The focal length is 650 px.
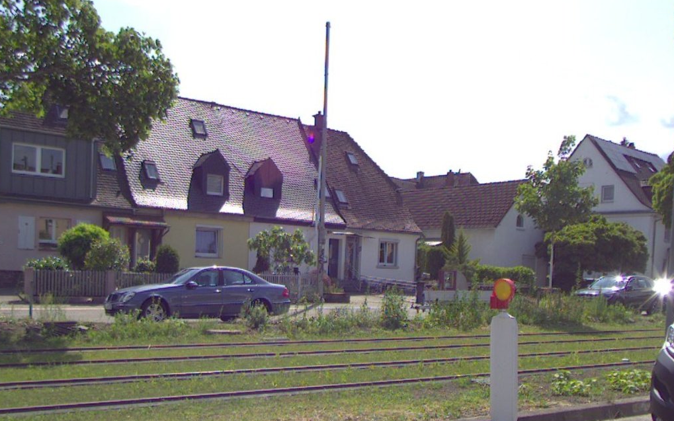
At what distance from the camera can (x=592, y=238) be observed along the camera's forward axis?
1630 inches

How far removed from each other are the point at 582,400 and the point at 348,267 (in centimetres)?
2849

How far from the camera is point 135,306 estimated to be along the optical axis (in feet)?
45.3

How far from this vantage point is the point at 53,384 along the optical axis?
7624mm

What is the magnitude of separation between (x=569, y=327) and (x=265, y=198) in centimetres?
1779

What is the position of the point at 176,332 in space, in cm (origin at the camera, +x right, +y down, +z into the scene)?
(-333, 242, 1307)

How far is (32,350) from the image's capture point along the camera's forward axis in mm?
10123

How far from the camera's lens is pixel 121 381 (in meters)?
7.93

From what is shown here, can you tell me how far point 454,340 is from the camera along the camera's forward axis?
1452cm

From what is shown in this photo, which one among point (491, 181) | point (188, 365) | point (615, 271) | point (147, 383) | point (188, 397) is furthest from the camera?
point (615, 271)

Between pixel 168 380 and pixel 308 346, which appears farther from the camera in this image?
pixel 308 346

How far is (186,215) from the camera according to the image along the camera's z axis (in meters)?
29.9

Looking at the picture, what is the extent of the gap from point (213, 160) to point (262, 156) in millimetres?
2907

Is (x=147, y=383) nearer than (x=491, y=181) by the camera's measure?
Yes

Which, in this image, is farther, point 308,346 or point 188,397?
point 308,346

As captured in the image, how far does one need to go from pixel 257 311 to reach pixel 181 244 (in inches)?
606

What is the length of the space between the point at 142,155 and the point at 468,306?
1759 cm

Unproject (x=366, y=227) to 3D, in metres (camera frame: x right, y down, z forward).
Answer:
(1.58, 0.92, 36.78)

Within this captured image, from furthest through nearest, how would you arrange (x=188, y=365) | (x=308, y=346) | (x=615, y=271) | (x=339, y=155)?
(x=615, y=271) > (x=339, y=155) > (x=308, y=346) > (x=188, y=365)

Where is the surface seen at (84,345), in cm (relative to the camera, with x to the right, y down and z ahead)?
(-449, 228, 1106)

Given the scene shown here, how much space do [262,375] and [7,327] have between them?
5.82m

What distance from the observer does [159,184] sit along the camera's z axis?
1173 inches

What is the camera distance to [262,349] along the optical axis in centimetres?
1132
